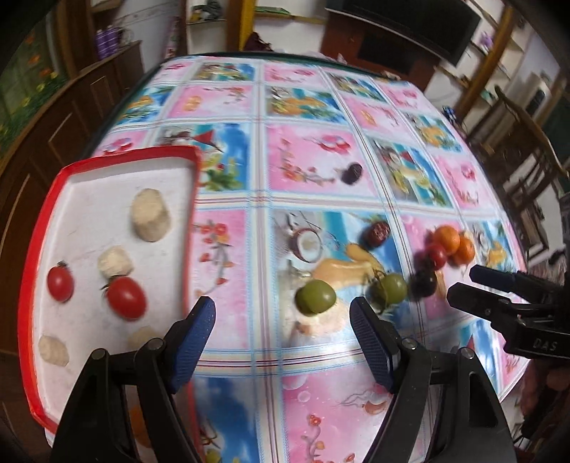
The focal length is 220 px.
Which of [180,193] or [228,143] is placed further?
[228,143]

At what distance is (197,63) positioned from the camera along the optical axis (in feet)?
1.153

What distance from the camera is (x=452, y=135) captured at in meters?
0.345

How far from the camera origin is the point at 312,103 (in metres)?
0.310

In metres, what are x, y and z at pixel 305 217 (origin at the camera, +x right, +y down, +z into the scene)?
(0.021, -0.022, 0.203)

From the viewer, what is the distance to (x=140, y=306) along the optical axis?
0.421ft

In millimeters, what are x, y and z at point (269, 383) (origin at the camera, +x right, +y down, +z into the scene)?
(-9, 103, 136)

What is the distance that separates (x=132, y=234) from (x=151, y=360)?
0.147 meters

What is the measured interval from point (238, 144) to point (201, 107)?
4.67 inches

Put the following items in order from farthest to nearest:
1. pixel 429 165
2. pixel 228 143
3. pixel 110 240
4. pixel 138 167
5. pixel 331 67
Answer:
pixel 331 67, pixel 429 165, pixel 228 143, pixel 138 167, pixel 110 240

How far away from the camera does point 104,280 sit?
0.469ft

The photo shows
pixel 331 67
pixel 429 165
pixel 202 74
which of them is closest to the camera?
pixel 429 165

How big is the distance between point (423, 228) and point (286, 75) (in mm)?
392

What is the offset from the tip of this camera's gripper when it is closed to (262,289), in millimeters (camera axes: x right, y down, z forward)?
(-15, 3, 37)

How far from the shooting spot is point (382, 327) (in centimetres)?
8.3

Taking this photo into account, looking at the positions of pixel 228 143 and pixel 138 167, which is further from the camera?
pixel 228 143

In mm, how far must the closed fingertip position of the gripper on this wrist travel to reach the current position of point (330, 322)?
58

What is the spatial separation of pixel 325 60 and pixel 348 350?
0.661 meters

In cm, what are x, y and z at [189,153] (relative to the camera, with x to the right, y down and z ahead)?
(-9.3, -8.8, 19.4)

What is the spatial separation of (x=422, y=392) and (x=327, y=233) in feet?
0.532

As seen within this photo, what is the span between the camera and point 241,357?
0.142 meters

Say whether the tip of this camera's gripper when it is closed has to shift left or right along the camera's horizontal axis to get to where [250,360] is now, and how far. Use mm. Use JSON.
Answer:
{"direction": "left", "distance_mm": 23}

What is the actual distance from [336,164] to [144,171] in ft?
0.726

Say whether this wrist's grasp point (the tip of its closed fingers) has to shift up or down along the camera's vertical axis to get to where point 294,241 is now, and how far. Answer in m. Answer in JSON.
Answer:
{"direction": "up", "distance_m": 0.035}

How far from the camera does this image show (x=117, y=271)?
13.4 centimetres

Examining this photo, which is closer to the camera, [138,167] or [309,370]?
[309,370]

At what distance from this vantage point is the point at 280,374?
0.458 feet
